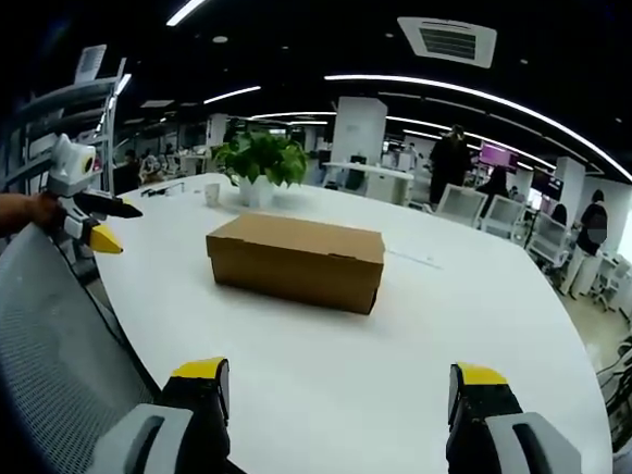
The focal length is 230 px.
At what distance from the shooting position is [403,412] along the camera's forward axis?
0.188 meters

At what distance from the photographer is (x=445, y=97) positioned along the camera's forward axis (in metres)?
3.840

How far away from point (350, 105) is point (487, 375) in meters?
6.241

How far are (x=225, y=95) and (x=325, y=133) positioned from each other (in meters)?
2.958

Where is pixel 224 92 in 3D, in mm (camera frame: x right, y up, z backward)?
(-2464, 3805, -4845)

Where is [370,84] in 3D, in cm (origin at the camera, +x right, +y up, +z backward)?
(114.7, 358.8, -438.7)

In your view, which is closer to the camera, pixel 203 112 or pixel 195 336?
pixel 195 336

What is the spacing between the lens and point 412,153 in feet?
17.359

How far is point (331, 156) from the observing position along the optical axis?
574.8 centimetres

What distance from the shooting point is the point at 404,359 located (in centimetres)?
26.5

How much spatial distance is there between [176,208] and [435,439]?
41.50 inches

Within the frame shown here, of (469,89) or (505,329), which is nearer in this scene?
(505,329)

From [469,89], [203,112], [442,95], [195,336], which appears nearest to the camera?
[195,336]

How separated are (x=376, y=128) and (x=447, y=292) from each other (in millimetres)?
5870

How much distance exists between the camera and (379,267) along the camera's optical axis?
0.316 metres

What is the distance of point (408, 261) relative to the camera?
54.9 centimetres

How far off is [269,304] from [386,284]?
0.236 m

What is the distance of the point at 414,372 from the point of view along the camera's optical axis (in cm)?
24.2

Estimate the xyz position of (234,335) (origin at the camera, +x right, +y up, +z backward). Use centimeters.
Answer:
(-11.8, -13.5, -29.0)

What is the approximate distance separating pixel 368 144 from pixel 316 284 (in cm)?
586.2

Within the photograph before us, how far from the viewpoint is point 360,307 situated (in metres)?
0.350

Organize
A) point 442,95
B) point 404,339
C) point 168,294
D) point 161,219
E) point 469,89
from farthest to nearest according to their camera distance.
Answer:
point 442,95, point 469,89, point 161,219, point 168,294, point 404,339

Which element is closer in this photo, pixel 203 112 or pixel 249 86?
pixel 249 86
